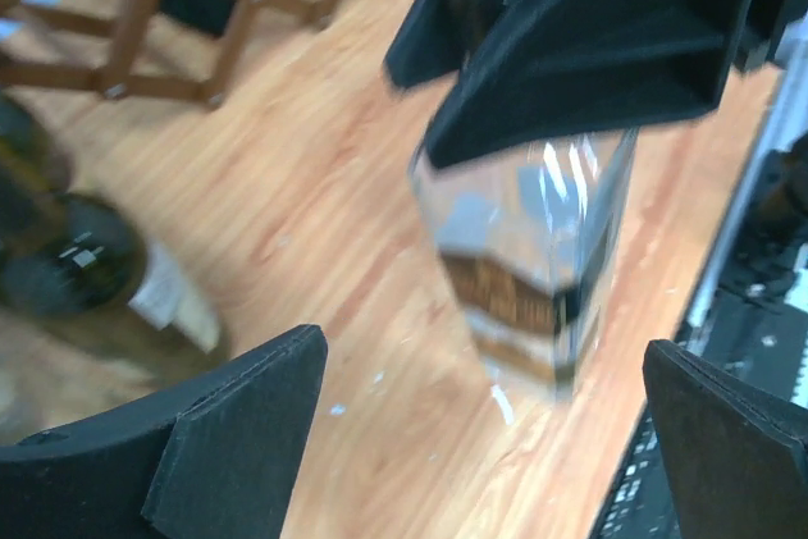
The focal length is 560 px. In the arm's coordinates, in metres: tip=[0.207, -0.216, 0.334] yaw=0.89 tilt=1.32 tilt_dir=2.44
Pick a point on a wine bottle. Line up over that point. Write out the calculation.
Wine bottle: pixel (69, 268)
Spot straight below the gripper: (436, 470)
Offset right in the picture ~ -0.187 m
Offset up in the picture ~ 0.062 m
Picture right, in the arm's axes = (cos(yaw), sin(yaw)) = (cos(0.89), sin(0.89)) = (0.629, 0.777)
Picture up, in the arm's axes = (-sin(yaw), cos(yaw)) = (-0.777, 0.629)
Move = offset right * picture right + offset up * picture up = -0.187 * (0.629, 0.777) + 0.062 * (-0.777, 0.629) = (-0.166, -0.106) m
New position = tip + move = (0.207, -0.216) + (-0.166, -0.106) = (0.041, -0.322) m
Distance to move = sqrt((-0.166)**2 + (-0.106)**2) = 0.197 m
Lined up before moving (within 0.02 m)? 0.197 >= 0.02, so no
